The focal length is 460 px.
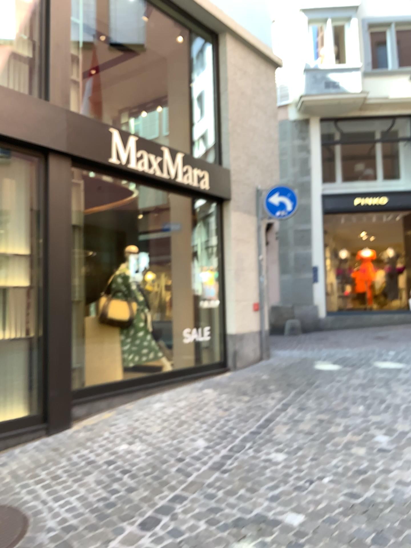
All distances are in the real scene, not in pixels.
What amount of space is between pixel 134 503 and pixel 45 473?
907 mm

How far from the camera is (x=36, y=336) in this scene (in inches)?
171

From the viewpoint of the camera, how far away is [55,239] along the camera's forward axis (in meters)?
4.48

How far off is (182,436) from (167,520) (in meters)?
1.31

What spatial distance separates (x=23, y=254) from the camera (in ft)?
14.1

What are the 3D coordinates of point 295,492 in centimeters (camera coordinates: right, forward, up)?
(56, 290, -138)

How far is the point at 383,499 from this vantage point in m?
2.70

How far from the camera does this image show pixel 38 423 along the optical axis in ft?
14.4

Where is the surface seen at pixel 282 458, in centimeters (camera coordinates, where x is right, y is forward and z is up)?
(57, 344, -138)

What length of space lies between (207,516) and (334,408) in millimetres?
2150

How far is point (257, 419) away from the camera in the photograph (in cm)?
437

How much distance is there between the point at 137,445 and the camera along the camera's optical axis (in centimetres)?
388

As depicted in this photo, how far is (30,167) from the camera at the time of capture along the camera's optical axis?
4406 mm

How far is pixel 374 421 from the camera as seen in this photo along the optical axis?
157 inches

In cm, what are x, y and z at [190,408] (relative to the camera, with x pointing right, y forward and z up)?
(-16, 480, -141)
